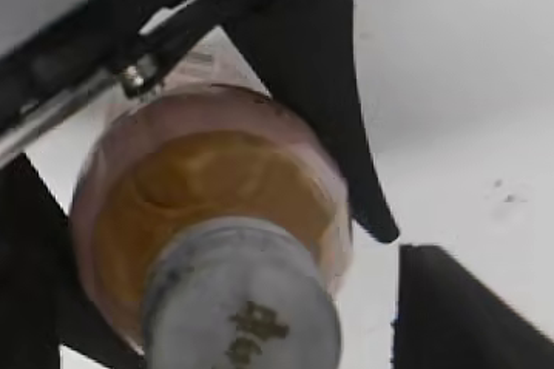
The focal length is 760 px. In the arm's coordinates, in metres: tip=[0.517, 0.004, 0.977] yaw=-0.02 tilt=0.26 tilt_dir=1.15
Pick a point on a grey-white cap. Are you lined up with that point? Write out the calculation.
Grey-white cap: at (239, 348)
Where the gripper would land: (232, 307)
Gap right in the image ≈ -0.001 m
Gap up in the image ≈ 0.000 m
Image right, in the arm's axes = (cos(yaw), sin(yaw)) = (cos(-0.02), sin(-0.02)) = (1.000, -0.020)
Image up, in the arm's axes = (-sin(yaw), cos(yaw)) = (0.020, 1.000)
Move = gap right · image right + gap up · image up = -0.001 · (1.000, -0.020) + 0.000 · (0.020, 1.000) = (-0.001, 0.000) m
New position = tip + move = (0.517, 0.004) + (-0.001, 0.000) = (0.516, 0.004) m
Length of the move = √((-0.001)² + 0.000²) = 0.001 m
Lined up (within 0.02 m)? 0.001 < 0.02, so yes
